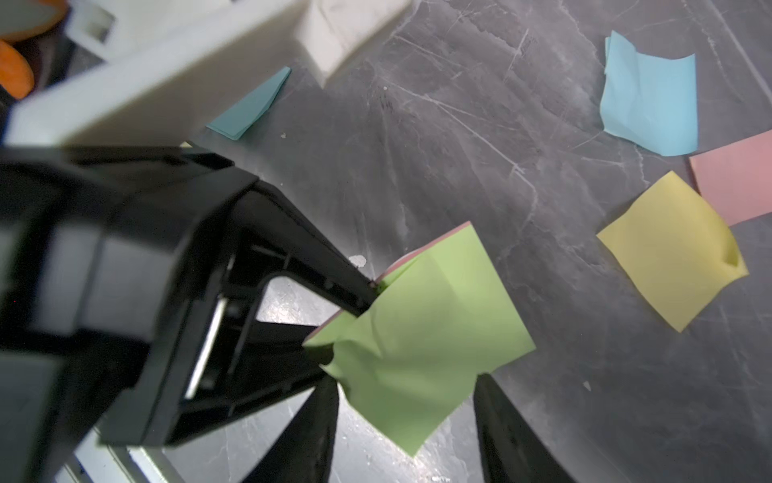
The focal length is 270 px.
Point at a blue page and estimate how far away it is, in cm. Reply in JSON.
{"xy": [649, 94], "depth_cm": 20.2}
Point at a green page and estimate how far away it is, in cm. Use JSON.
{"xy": [390, 374], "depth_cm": 10.7}
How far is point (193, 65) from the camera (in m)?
0.06
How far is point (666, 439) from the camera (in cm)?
17.1
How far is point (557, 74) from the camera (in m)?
0.22
